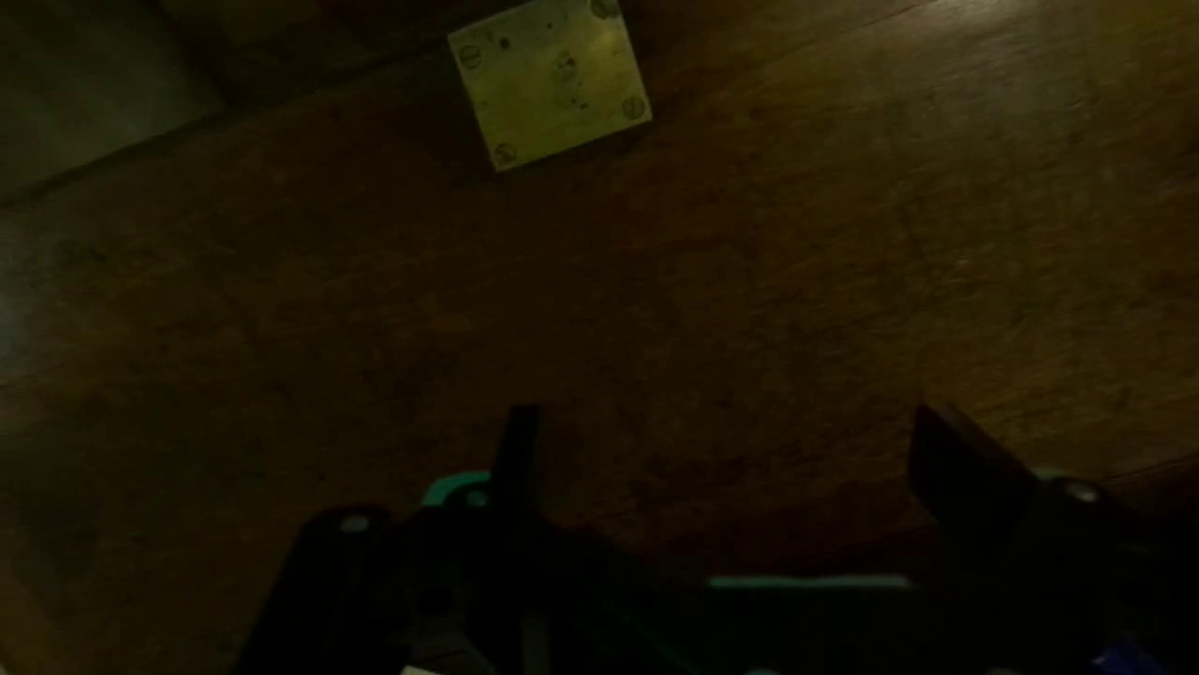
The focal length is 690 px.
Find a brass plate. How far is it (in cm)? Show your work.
Location: (547, 64)
Opposite edges: (472, 102), (630, 46)
Size in pixels = √((630 − 472)² + (102 − 46)²) = 168 px
True size ≈ 7.7 cm
Distance from the camera = focal length × true size ÷ size in pixels = 690 × 7.7 ÷ 168 = 31.6 cm
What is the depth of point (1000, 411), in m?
0.37
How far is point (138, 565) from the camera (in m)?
0.42
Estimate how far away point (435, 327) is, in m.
0.36
